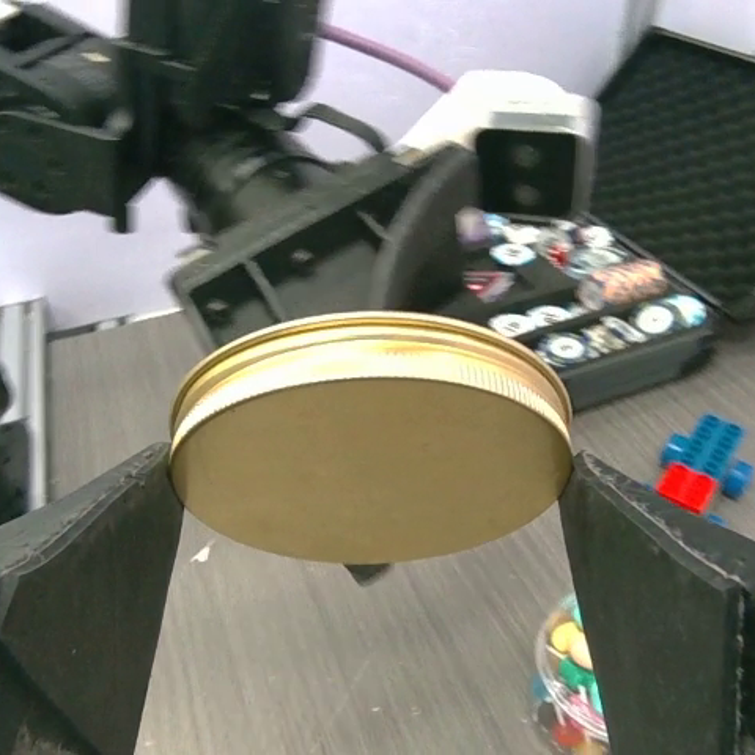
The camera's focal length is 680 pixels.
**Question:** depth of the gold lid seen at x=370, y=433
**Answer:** 120 millimetres

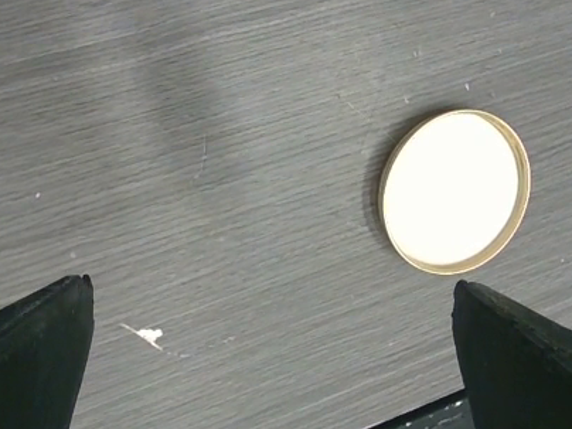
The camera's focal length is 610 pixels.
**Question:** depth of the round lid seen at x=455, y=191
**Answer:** 317 millimetres

